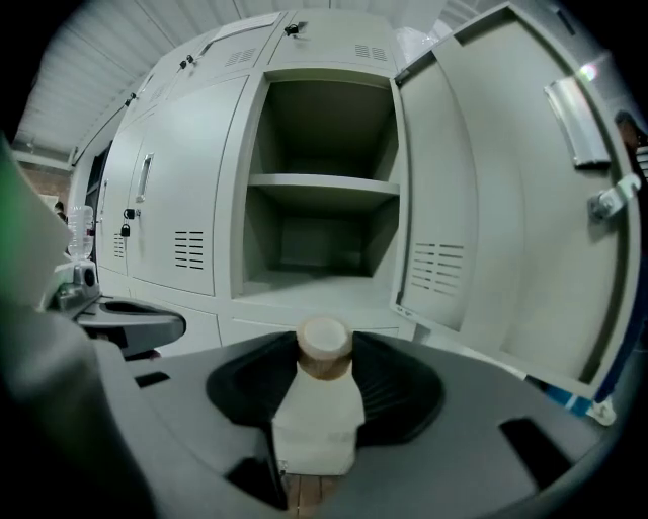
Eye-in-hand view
sensor-to-locker @ (325, 133) distance ... 40.0 cm
the surface at (181, 248) distance to camera ... 19.8 cm
depth of the low shelf @ (318, 293) ... 27.8 cm
